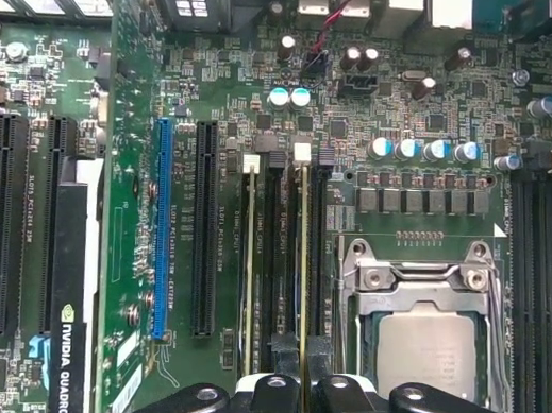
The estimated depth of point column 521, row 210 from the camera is 191 millimeters.
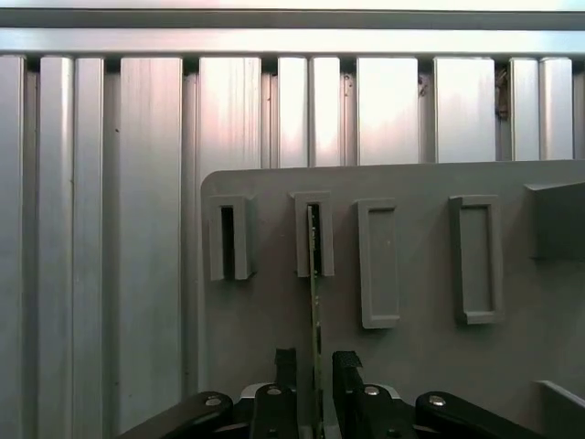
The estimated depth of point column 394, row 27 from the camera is 185 millimeters.
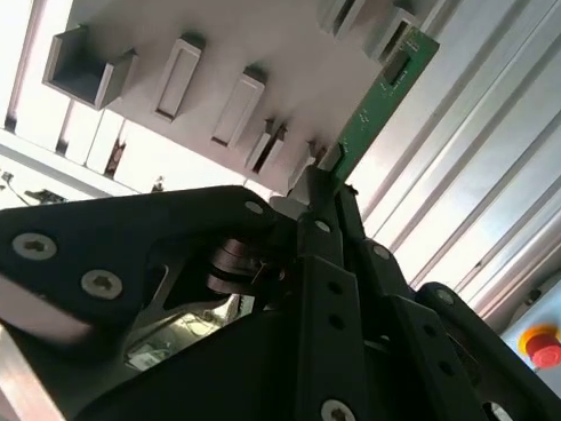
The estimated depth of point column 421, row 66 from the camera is 161 millimeters.
